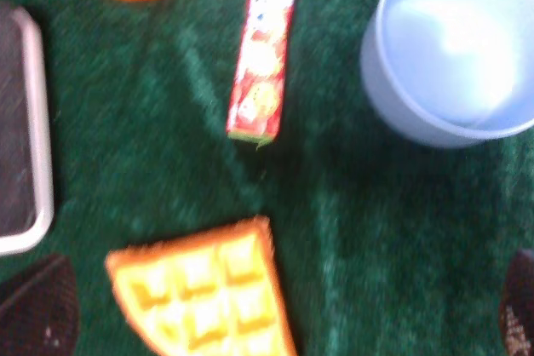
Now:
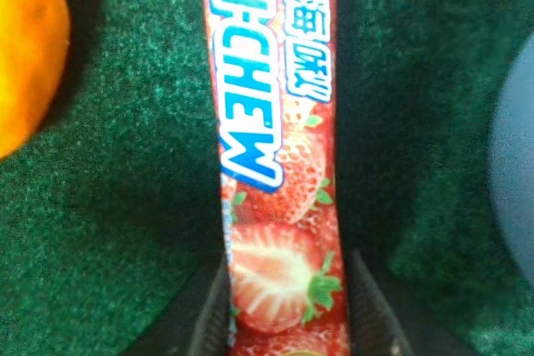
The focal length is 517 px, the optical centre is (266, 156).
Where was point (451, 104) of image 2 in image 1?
[335, 29]
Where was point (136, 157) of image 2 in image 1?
[212, 21]
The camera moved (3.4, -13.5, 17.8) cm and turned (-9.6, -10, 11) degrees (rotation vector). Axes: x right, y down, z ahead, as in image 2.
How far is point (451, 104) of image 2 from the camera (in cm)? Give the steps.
Match in image 1: (335, 29)
Lens distortion: small
With the camera's turn undone = (335, 29) rotated by (9.6, 10, -11) degrees = (399, -96)
Disparity in y = -96 - 104 = -200 px
Pixels from centre = -96 - 156 = -252 px
Depth = (focal length · move down - pixels from centre · move ahead) / disparity = (517 · (-13.5) - (-252) · 17.8) / (-200) = (-6979.5 - (-4485.6)) / (-200) = -2493.9 / (-200) = 12.5 cm
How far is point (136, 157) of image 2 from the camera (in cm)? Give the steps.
Match in image 1: (212, 21)
Lens distortion: small
With the camera's turn undone = (212, 21) rotated by (9.6, 10, -11) degrees = (267, -70)
Disparity in y = -70 - 157 = -227 px
Pixels from centre = -70 - 156 = -226 px
Depth = (focal length · move down - pixels from centre · move ahead) / disparity = (517 · (-13.5) - (-226) · 17.8) / (-227) = (-6979.5 - (-4022.8)) / (-227) = -2956.7 / (-227) = 13.0 cm
